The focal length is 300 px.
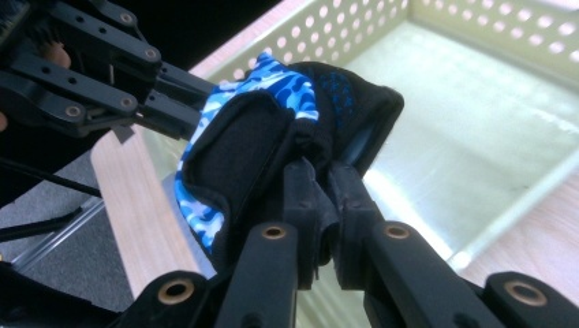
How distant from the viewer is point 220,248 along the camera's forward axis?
0.308 ft

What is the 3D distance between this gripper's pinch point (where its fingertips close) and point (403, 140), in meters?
0.161

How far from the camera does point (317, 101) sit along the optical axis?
0.349ft

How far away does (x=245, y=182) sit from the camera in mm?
96

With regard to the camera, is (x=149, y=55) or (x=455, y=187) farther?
(x=455, y=187)

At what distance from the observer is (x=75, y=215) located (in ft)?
4.014

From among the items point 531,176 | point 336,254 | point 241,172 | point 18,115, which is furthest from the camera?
point 531,176

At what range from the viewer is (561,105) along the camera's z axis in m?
0.220

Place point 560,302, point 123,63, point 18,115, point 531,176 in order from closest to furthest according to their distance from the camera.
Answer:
point 560,302 < point 18,115 < point 123,63 < point 531,176

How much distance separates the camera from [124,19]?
0.506 ft

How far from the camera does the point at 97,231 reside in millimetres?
1182

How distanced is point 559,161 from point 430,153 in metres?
0.080

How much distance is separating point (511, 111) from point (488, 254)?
0.382ft

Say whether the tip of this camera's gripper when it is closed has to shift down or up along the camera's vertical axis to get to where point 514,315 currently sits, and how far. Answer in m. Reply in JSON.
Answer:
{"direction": "down", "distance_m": 0.018}

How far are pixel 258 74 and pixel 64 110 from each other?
3.43 inches

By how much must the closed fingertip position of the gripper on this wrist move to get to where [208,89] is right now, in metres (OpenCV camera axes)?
(-0.056, -0.050, 0.060)

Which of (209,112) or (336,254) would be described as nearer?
(336,254)

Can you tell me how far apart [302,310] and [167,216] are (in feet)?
0.509

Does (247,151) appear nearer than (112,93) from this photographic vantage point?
Yes

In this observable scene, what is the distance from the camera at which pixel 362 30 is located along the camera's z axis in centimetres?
28.9

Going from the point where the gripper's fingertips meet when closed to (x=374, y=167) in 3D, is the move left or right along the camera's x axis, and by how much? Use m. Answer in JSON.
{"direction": "right", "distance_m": 0.061}

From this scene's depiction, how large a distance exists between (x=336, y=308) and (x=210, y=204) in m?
0.143

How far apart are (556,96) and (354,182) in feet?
0.783

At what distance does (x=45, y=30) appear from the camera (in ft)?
0.473

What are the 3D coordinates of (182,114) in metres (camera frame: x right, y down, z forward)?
(-0.058, -0.027, 0.161)

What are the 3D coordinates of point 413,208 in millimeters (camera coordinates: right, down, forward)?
(91, 33, 217)

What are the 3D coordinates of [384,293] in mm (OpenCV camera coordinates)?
(20, 28, 63)
